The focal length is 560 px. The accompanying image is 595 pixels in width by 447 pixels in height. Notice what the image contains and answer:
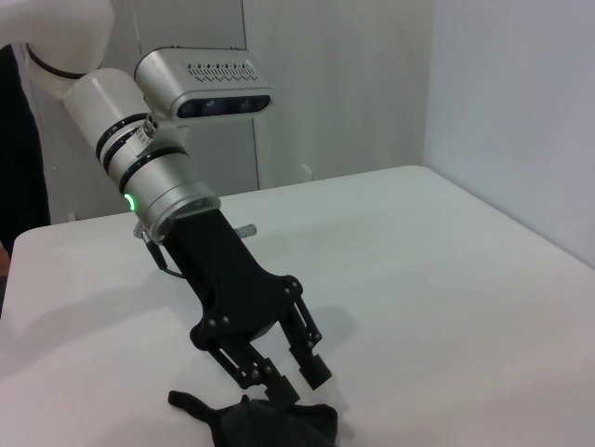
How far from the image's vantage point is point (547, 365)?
1.553ft

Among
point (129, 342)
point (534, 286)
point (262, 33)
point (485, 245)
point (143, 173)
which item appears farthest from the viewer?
point (262, 33)

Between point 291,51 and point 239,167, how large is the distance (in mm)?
648

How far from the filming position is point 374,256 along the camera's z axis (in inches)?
24.92

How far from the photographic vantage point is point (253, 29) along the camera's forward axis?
1959 mm

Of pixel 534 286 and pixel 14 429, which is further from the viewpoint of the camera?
pixel 534 286

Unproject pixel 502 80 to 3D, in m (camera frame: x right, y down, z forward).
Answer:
(0.241, -0.175, 0.688)

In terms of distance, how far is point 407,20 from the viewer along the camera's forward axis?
1083mm

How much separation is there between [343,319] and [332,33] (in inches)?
40.15

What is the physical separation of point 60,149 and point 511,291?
5.359 ft

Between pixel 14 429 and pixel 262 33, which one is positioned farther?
pixel 262 33

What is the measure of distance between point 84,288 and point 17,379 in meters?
0.134

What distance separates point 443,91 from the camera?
2.637 ft

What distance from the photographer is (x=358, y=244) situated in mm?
657

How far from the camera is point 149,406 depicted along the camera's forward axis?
0.440 meters

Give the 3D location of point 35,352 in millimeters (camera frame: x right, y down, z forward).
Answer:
(-235, 112, 499)

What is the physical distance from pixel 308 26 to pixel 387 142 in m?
0.477

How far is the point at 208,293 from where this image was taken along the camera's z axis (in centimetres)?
36.0

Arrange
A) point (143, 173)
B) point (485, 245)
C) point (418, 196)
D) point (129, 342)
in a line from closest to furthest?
1. point (143, 173)
2. point (129, 342)
3. point (485, 245)
4. point (418, 196)

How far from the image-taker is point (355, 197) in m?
0.770

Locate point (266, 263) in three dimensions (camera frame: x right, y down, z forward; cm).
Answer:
(-4.1, 4.2, 62.5)

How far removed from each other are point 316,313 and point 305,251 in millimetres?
118
